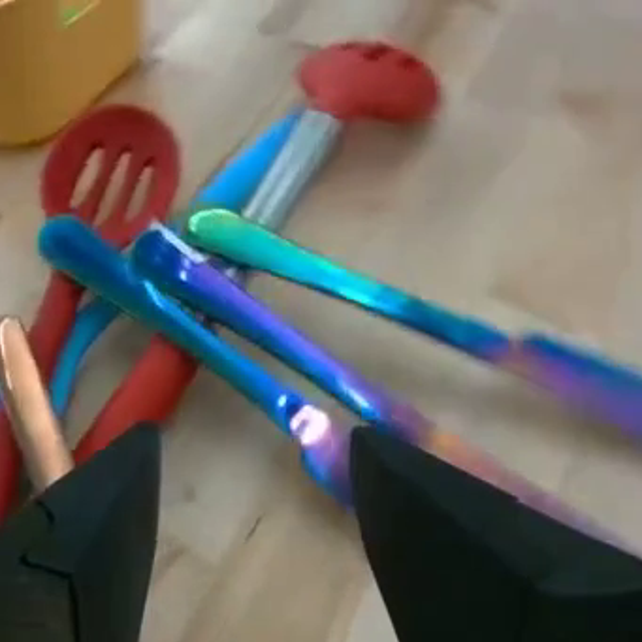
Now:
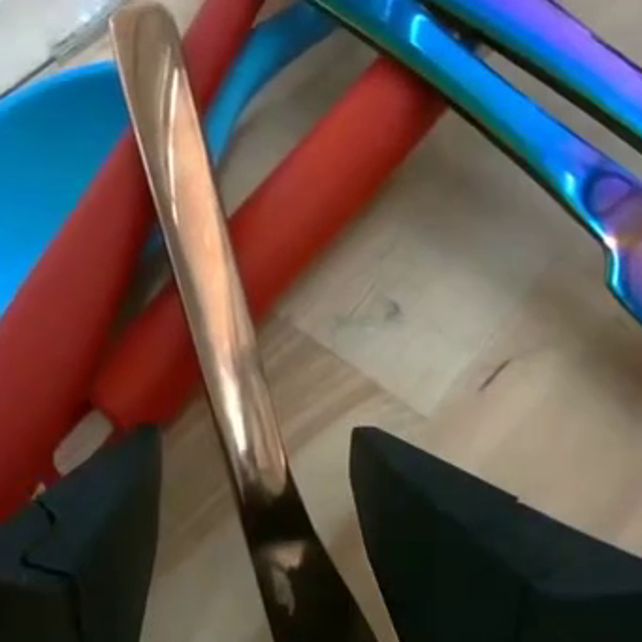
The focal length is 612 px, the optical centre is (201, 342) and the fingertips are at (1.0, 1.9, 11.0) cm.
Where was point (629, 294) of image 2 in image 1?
[311, 472]
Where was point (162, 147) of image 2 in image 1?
[22, 408]
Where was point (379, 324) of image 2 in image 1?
[182, 504]
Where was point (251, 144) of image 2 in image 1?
[81, 399]
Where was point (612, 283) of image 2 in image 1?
[302, 466]
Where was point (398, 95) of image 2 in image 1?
[169, 360]
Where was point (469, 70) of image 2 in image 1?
[211, 340]
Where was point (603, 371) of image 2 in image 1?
[313, 519]
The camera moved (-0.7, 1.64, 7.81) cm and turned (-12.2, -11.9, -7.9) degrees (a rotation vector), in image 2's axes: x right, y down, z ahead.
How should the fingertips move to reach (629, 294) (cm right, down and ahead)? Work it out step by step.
Match in image 1: (311, 472)
Lens distortion: small
Corrected for the turn = (311, 472) rotated by (12.2, 11.9, 7.9) degrees = (434, 367)
Disparity in x = 434 − 629 = -195 px
Pixels from centre = 434 − 201 = 233 px
Depth = (focal length × move right − pixels from centre × move ahead) ÷ disparity = (612 × (-0.7) − 233 × 7.81) ÷ (-195) = (-428.4 − 1819.73) ÷ (-195) = -2248.13 ÷ (-195) = 11.5 cm
Right of the camera ≈ 8.2 cm
Down from the camera ≈ -0.9 cm
Offset = (right, down, depth) − fingertips = (8.2, -0.9, 11.5) − (1.0, 1.9, 11.0) = (7.2, -2.8, 0.5) cm
Between the fingers? no
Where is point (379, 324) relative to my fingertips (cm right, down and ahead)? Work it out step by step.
Match in image 1: (182, 504)
Lens distortion: small
Corrected for the turn = (182, 504) rotated by (12.2, 11.9, 7.9) degrees = (296, 376)
Disparity in x = 296 − 379 = -83 px
Pixels from centre = 296 − 201 = 95 px
Depth = (focal length × move right − pixels from centre × move ahead) ÷ disparity = (612 × (-0.7) − 95 × 7.81) ÷ (-83) = (-428.4 − 741.95) ÷ (-83) = -1170.35 ÷ (-83) = 14.1 cm
Right of the camera = (x − centre x) × depth ÷ focal length = (379 − 201) × 14.1 ÷ 612 = 4.1 cm
Down from the camera = (y − centre y) × depth ÷ focal length = (324 − 342) × 14.1 ÷ 612 = -0.4 cm
Offset = (right, down, depth) − fingertips = (4.1, -0.4, 14.1) − (1.0, 1.9, 11.0) = (3.1, -2.3, 3.1) cm
Between the fingers? no
